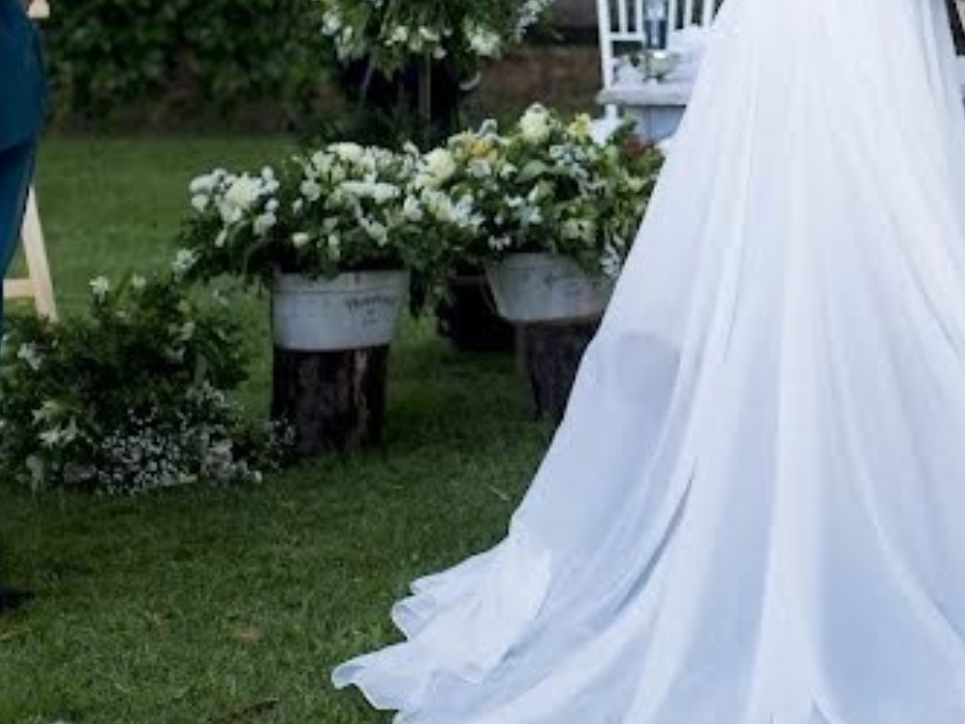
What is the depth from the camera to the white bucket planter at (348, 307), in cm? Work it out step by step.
Edges: (270, 314), (406, 308)
Physical span across the line of sight ≈ 33.9 cm
Apparent span = √((406 − 270)² + (314 − 308)²) = 136 px
Focal length ≈ 2450 px
Distance from the camera = focal length × physical span / apparent span = 2450 × 33.9 / 136 = 610.7 cm
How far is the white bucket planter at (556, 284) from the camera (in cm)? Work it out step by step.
Edges: (488, 290), (613, 282)
Physical span across the line of sight ≈ 32.4 cm
Apparent span = √((613 − 488)² + (290 − 282)²) = 125 px
Distance from the camera = focal length × physical span / apparent span = 2450 × 32.4 / 125 = 635.0 cm
